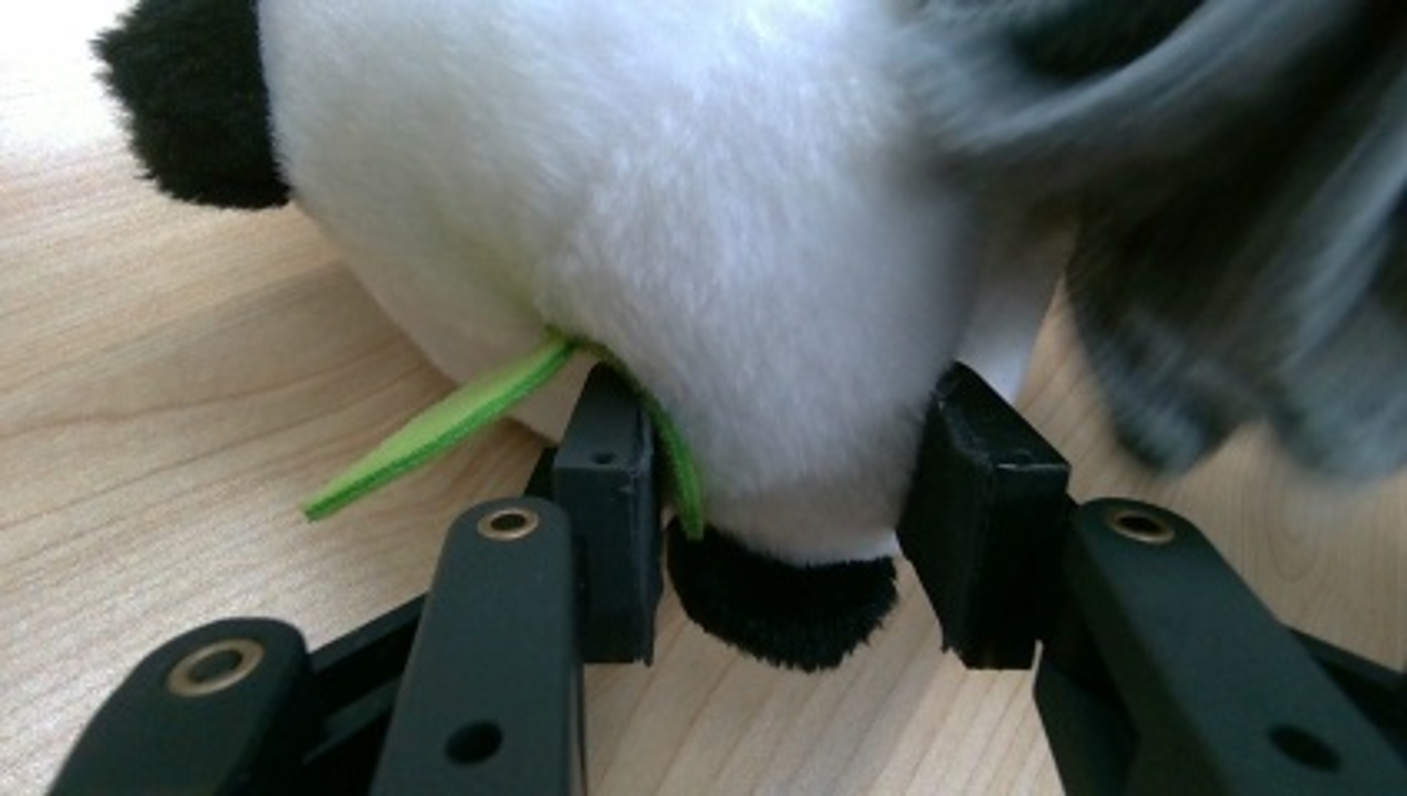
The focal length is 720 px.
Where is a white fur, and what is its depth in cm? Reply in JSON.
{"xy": [628, 174], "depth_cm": 8.6}
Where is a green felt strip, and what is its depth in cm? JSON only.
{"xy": [482, 402], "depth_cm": 8.7}
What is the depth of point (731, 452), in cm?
9.4
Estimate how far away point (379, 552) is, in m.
0.125
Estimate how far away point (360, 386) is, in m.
0.139
